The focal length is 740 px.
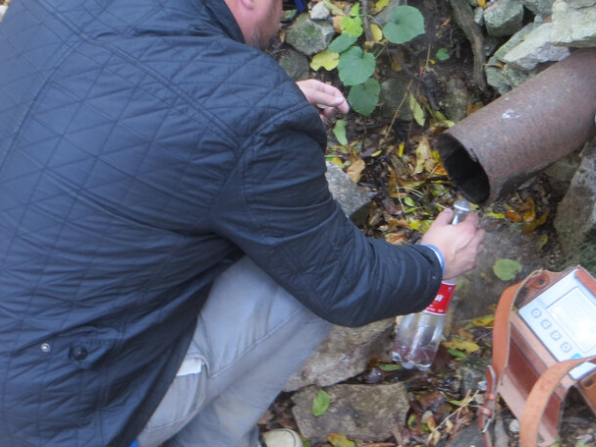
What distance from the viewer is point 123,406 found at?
81.0 inches

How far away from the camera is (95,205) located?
70.9 inches

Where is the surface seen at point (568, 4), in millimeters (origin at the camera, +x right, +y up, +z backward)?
(1048, 844, -2843)

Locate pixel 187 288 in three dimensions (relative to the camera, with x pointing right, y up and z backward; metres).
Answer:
(-0.31, -0.18, -2.07)

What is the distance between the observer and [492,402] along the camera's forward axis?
8.35 ft

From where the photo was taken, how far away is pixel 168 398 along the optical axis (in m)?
2.23

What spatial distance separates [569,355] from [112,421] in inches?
55.8

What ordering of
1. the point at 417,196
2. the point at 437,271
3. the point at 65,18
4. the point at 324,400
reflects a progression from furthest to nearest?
the point at 417,196
the point at 324,400
the point at 437,271
the point at 65,18

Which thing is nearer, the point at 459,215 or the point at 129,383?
the point at 129,383

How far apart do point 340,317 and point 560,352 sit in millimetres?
775

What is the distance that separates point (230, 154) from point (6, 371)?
2.64ft

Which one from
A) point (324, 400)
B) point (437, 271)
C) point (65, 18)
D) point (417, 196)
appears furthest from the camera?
point (417, 196)

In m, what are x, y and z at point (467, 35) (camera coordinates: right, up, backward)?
(0.83, 0.91, -3.60)

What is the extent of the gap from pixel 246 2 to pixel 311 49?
1.49 meters

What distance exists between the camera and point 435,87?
3708 millimetres

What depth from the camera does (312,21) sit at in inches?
141

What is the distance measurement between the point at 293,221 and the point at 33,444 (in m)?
0.92

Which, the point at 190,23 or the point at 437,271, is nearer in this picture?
the point at 190,23

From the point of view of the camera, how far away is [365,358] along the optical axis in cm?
296

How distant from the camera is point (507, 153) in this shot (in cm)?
265

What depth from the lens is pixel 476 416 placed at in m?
2.72

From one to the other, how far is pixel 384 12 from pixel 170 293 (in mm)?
2037

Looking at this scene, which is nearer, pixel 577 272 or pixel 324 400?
pixel 577 272
